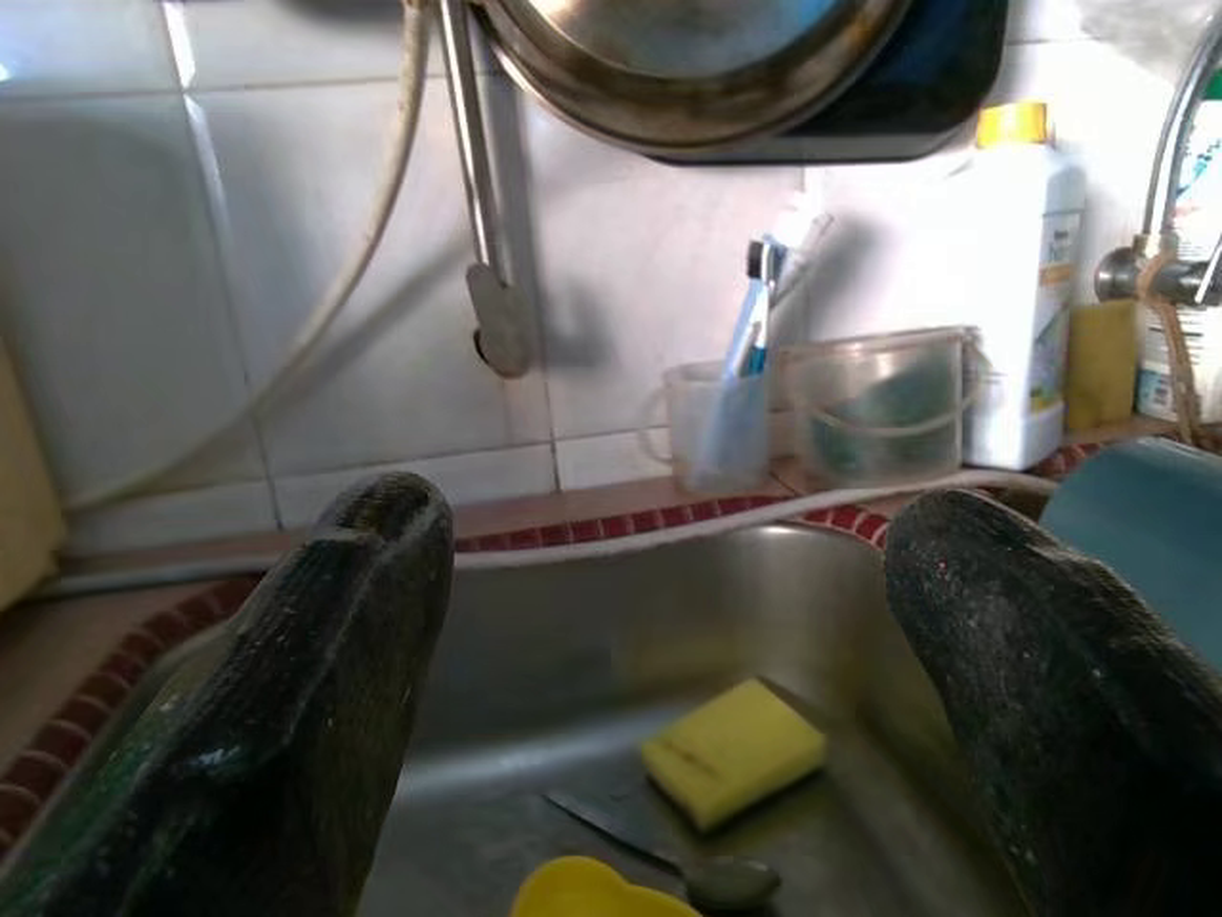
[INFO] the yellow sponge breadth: 6.5 centimetres
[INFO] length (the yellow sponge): 9.5 centimetres
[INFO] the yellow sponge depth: 45.8 centimetres
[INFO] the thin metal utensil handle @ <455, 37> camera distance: 42.6 centimetres
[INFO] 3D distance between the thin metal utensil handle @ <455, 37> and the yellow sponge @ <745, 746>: 44.1 centimetres
